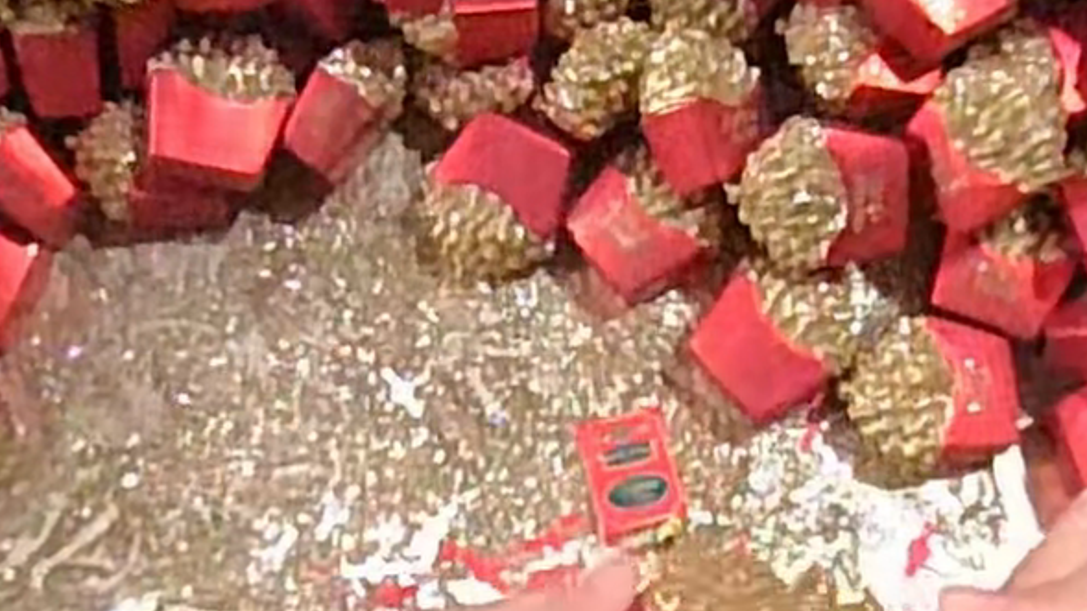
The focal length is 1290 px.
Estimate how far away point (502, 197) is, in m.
0.644
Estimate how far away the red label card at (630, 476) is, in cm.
64.3
